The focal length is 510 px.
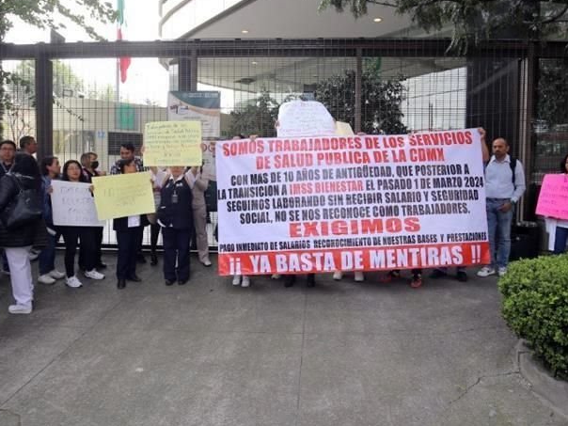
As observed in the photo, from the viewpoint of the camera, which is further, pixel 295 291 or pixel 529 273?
pixel 295 291

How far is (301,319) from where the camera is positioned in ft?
17.8

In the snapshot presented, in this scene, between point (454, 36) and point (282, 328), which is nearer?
point (282, 328)

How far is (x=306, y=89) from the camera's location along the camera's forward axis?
7.48 meters

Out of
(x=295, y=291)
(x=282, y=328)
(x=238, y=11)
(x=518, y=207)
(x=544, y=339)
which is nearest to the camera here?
(x=544, y=339)

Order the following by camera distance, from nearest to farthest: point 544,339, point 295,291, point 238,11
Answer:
point 544,339 < point 295,291 < point 238,11

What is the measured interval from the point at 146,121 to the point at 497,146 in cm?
509

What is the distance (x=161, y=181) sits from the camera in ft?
21.6

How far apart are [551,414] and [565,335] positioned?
590 mm

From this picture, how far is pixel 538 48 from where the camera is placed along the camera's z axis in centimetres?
722

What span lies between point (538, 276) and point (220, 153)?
3726 millimetres

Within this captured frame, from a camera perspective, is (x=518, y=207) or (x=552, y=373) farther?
(x=518, y=207)

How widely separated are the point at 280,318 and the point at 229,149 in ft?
6.88

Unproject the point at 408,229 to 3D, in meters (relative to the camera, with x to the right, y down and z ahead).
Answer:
(1.48, 0.20, 6.00)

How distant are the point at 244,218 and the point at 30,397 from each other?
2.82 m

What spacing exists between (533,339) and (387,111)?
14.5 ft

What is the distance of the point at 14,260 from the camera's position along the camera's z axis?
18.9 feet

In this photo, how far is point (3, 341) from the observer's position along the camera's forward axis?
5158 mm

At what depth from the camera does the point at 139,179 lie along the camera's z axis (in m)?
6.39

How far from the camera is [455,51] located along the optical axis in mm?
7297

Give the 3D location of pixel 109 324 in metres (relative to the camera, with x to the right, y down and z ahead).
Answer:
(-1.83, 1.17, 5.48)

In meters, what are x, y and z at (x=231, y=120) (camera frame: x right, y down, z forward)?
(-0.78, -1.39, 7.57)

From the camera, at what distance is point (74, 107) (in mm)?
7852
